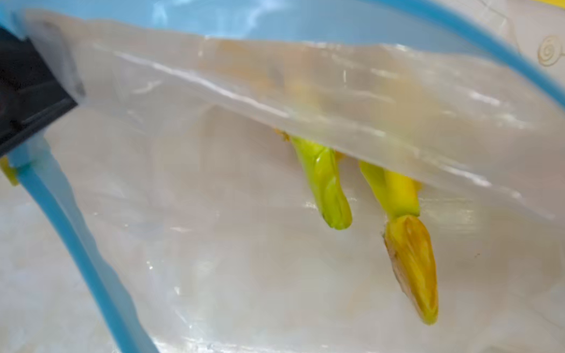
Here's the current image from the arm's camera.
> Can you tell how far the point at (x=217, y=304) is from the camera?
Approximately 9.8 in
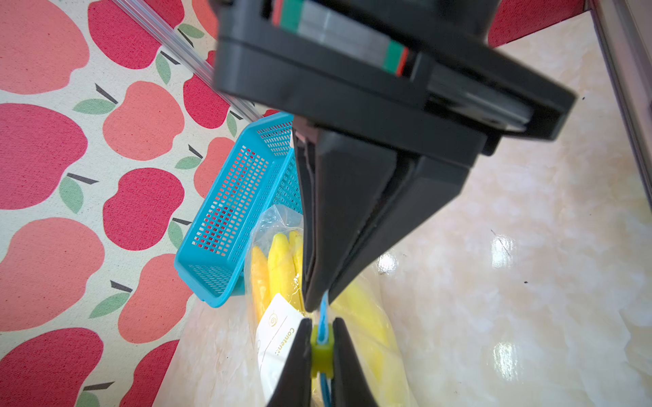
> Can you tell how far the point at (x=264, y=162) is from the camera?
Approximately 24.0 in
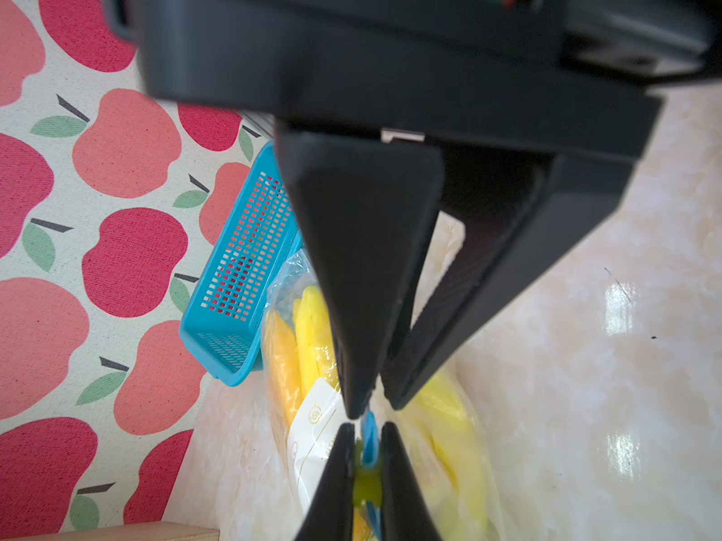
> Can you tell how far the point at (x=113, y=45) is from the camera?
Approximately 21.0 in
